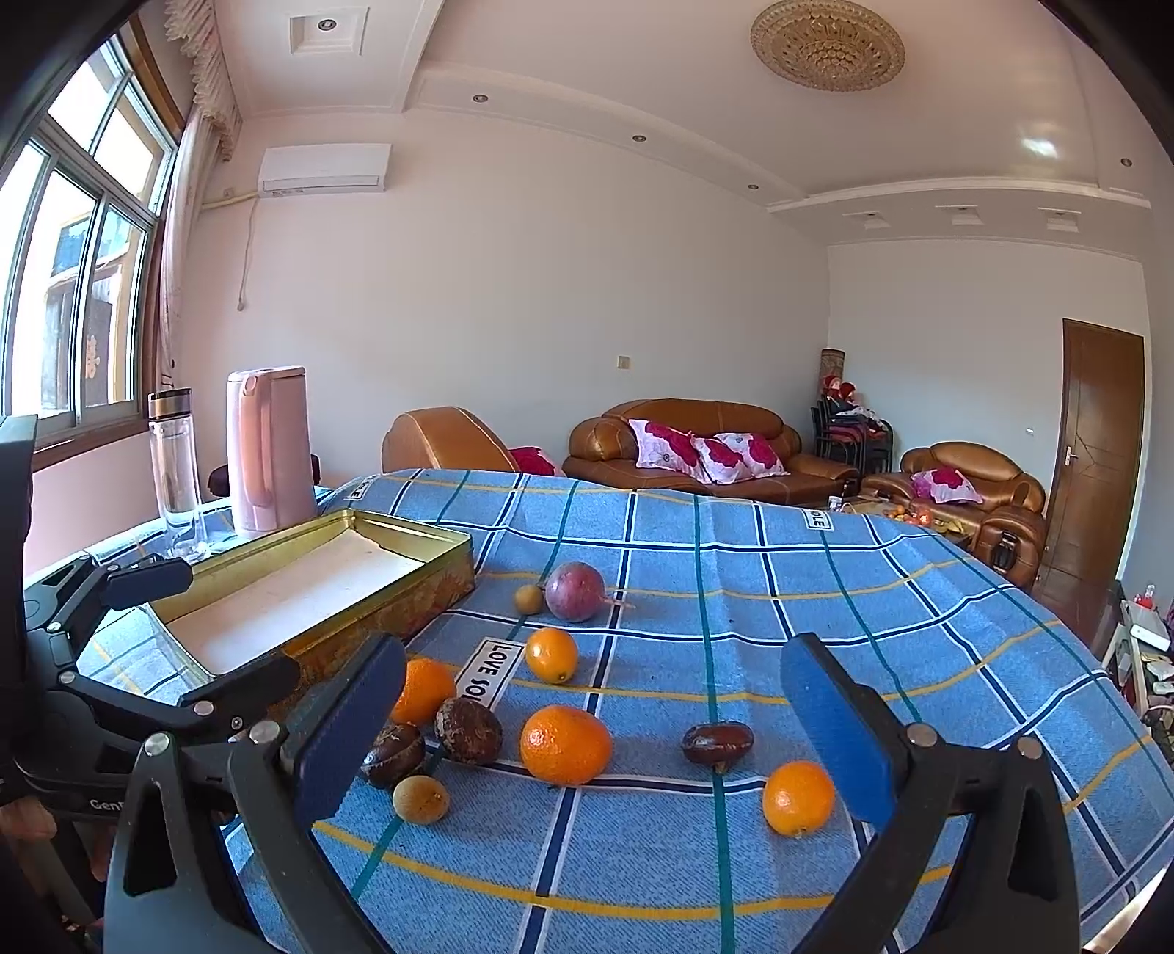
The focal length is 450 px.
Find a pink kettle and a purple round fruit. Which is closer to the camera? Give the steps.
Pink kettle: pixel (265, 448), depth ~ 44.7 cm
Purple round fruit: pixel (574, 591), depth ~ 35.9 cm
Comparison: 35.9 < 44.7
Closer: purple round fruit
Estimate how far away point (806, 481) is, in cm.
293.6
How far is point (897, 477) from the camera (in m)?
2.882
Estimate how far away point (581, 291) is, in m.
2.760
